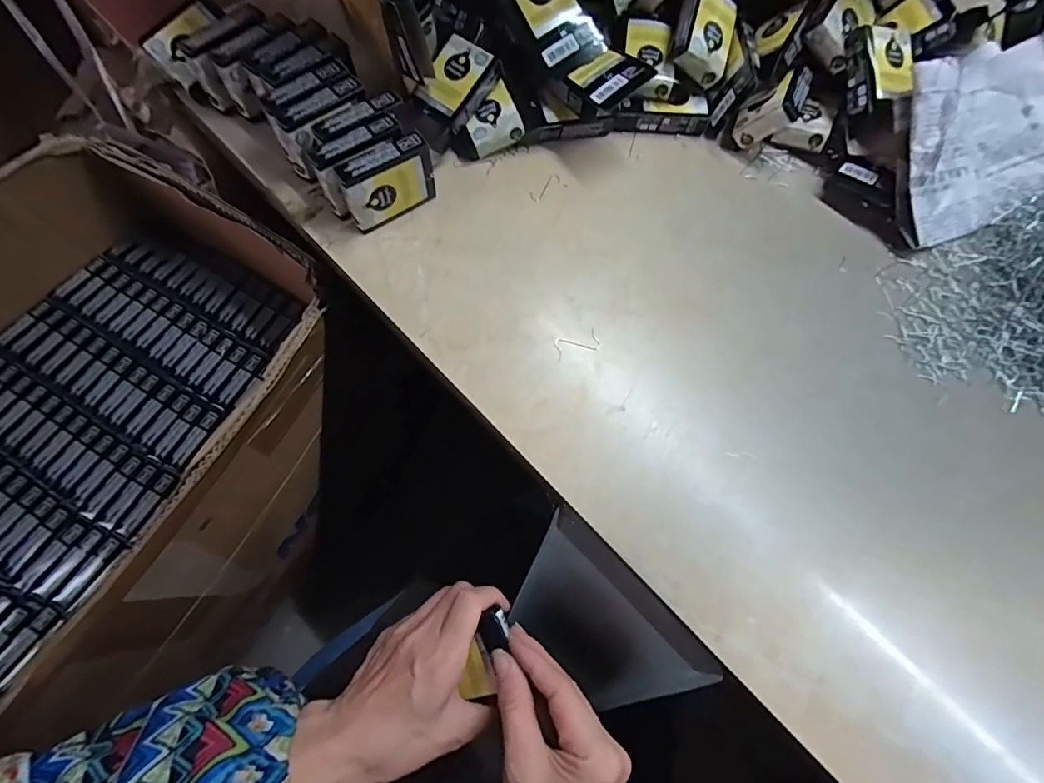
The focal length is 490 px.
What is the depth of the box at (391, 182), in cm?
39.2
